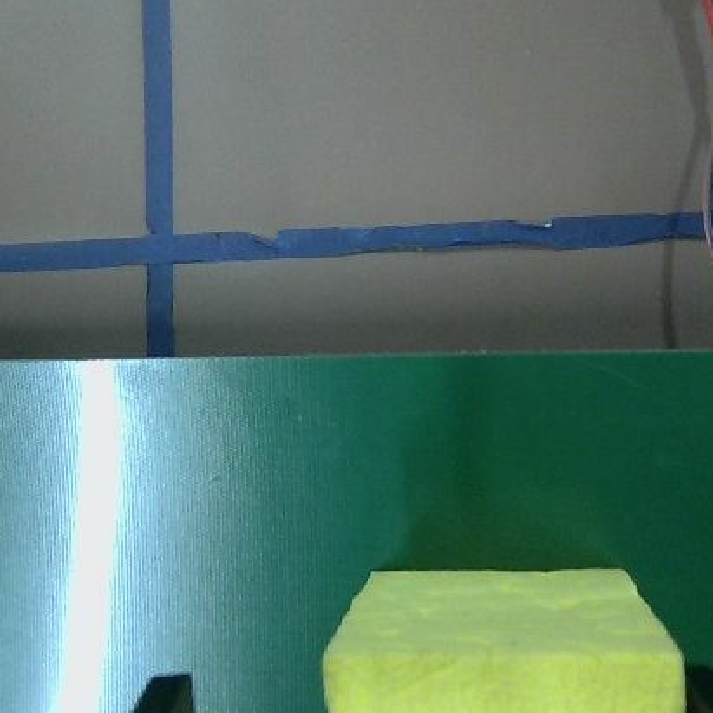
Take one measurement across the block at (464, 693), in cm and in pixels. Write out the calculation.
True size ≈ 6.2 cm
Edge pixels: (325, 693), (687, 693)
Size in the image = 687 - 325 = 362 px
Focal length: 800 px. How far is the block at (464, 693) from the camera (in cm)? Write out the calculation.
Depth = focal length * true size / size in the image = 800 * 6.2 / 362 = 13.7 cm
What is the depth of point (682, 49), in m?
0.25
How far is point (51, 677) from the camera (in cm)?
20.9
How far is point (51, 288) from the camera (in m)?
0.28
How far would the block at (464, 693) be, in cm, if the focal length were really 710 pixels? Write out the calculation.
Depth = focal length * true size / size in the image = 710 * 6.2 / 362 = 12.2 cm
